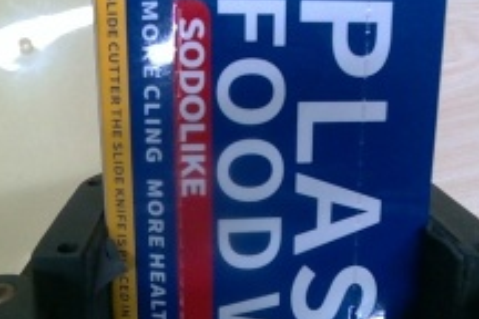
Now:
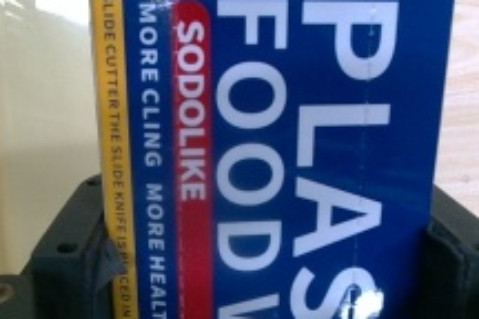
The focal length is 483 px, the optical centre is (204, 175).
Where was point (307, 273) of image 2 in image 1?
moved
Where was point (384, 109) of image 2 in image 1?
moved
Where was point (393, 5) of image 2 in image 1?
moved
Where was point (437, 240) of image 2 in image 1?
on the gripper
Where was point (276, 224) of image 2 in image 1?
moved
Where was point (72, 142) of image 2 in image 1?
[14, 185]
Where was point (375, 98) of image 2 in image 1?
moved
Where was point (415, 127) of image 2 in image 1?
on the gripper
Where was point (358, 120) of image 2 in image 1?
moved
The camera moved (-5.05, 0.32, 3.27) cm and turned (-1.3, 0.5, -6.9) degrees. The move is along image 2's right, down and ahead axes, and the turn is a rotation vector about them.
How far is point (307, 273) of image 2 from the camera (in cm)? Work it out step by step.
Same point in image 1: it moved, so can't triangulate
Depth by eye ≈ 8.2 cm
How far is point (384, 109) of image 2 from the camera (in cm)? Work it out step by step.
Same point in image 1: it moved, so can't triangulate
Depth by eye ≈ 7.6 cm
